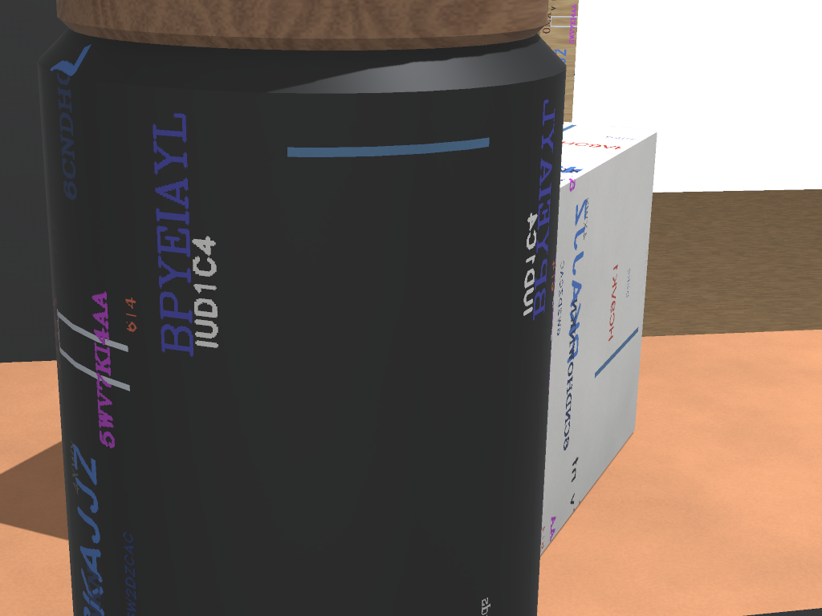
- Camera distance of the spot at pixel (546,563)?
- The depth of the spot at pixel (546,563) is 307 millimetres.
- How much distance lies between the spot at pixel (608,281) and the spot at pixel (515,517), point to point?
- In the real scene, the spot at pixel (608,281) and the spot at pixel (515,517) are separated by 129 millimetres, point to point.
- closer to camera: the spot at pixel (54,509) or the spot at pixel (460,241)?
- For the spot at pixel (54,509) versus the spot at pixel (460,241), closer to the camera is the spot at pixel (460,241).
